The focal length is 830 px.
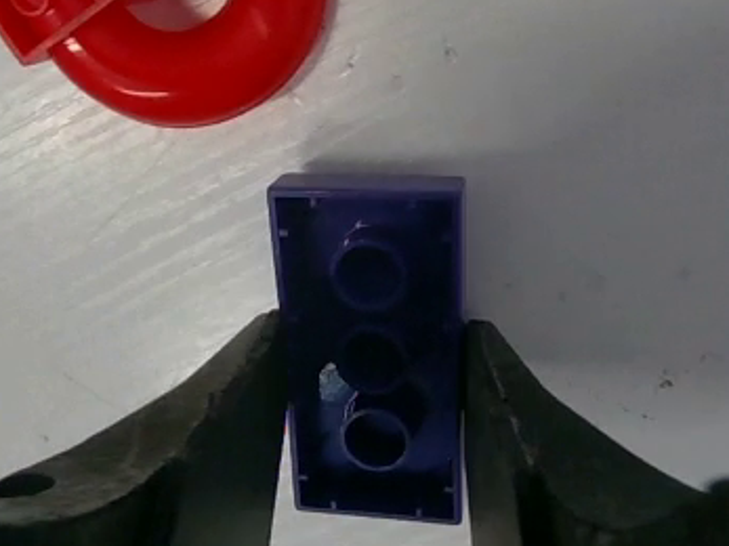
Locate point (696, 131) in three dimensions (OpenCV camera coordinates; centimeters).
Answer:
(5.3, -2.3, 12.9)

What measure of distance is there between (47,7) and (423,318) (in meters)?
0.08

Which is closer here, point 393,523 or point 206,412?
point 206,412

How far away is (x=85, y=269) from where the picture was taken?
0.16 metres

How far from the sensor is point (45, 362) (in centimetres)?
17.3

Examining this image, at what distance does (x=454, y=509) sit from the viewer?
0.15m

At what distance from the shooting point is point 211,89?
0.13m

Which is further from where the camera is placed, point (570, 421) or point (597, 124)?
point (597, 124)

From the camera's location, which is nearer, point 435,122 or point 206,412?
point 206,412

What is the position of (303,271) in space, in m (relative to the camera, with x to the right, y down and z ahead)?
(-0.010, 0.000, 0.139)

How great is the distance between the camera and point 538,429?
9.3 cm

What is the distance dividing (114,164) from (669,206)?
3.86 inches

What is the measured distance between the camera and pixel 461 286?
134mm

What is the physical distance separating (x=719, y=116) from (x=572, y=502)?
0.08m

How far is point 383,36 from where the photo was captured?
0.13m

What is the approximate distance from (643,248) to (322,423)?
64 mm

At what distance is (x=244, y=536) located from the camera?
0.11 meters

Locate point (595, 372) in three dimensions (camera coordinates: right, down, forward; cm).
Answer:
(4.2, 1.8, 14.9)

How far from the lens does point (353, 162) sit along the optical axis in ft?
0.47

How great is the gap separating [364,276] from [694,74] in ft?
0.20

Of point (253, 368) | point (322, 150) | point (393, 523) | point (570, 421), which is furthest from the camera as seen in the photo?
point (393, 523)

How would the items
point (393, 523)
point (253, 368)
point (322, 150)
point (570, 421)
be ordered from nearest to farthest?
1. point (570, 421)
2. point (253, 368)
3. point (322, 150)
4. point (393, 523)

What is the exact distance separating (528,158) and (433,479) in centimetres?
5.9
